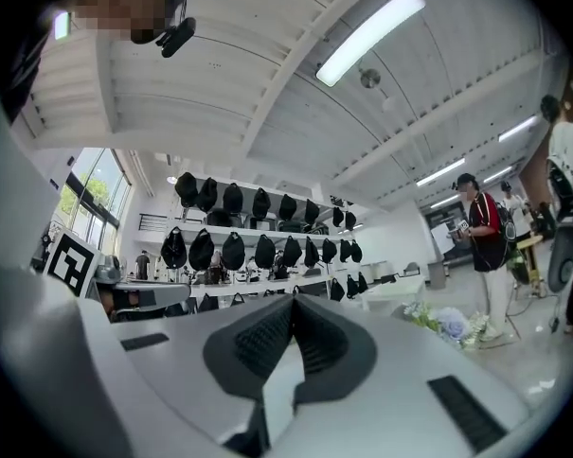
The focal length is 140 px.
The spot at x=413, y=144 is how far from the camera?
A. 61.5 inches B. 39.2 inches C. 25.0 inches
A
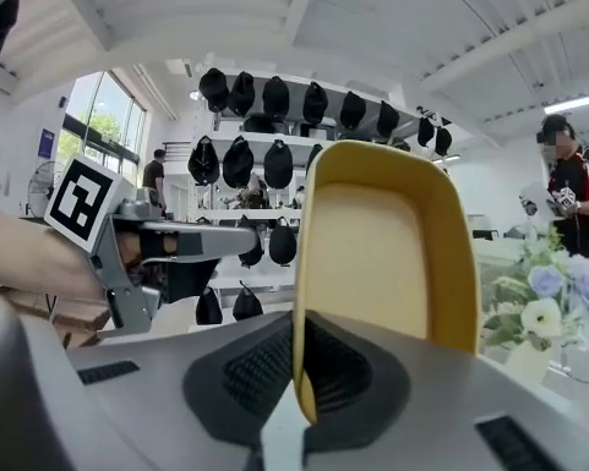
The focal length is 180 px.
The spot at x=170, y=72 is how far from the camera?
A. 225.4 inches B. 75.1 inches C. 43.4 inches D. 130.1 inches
D
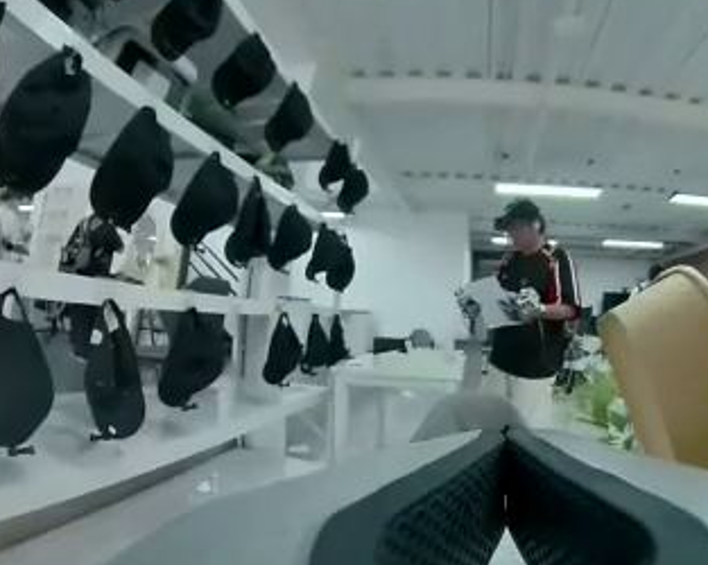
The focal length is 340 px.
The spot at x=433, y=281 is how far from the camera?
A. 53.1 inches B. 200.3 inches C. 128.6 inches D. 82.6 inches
B
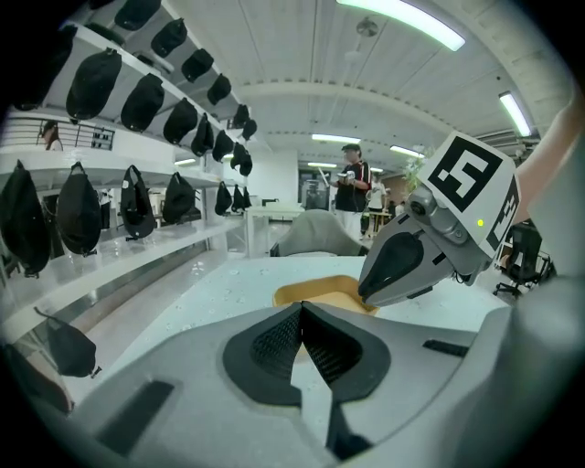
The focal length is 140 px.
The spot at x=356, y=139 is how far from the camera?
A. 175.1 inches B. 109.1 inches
B
